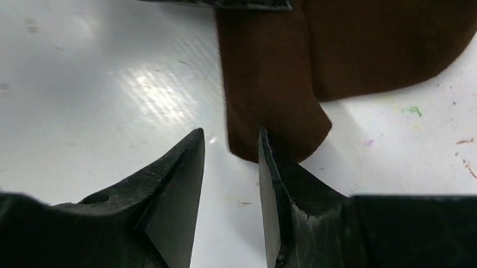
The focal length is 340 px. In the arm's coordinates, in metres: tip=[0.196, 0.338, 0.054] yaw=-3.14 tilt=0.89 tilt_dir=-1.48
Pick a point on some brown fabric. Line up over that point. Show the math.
Brown fabric: pixel (389, 8)
Going straight down, the gripper lands at: (237, 134)
Gap right in the picture ≈ 0.077 m
Gap up in the picture ≈ 0.065 m
Picture right, in the arm's axes = (cos(yaw), sin(yaw)) = (cos(-3.14), sin(-3.14)) = (-1.000, -0.002)
Picture up, in the arm's axes = (-sin(yaw), cos(yaw)) = (0.002, -1.000)
Move = gap right × picture right + gap up × picture up = 0.077 × (-1.000, -0.002) + 0.065 × (0.002, -1.000) = (-0.077, -0.065) m
New position = tip + move = (0.196, 0.338) + (-0.077, -0.065) = (0.119, 0.273) m
Length of the move = √((-0.077)² + (-0.065)²) = 0.101 m
Lined up to begin with (within 0.02 m)? 0.101 ≥ 0.02, so no
